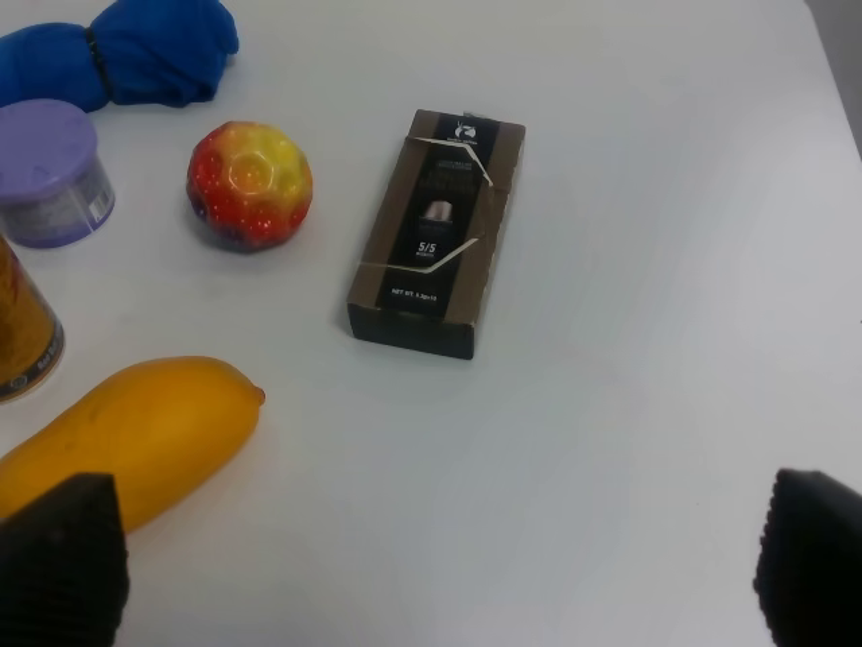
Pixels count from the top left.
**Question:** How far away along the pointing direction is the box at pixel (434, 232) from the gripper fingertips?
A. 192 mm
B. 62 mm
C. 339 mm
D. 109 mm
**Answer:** C

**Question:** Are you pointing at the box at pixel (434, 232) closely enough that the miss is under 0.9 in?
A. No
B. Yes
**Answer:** A

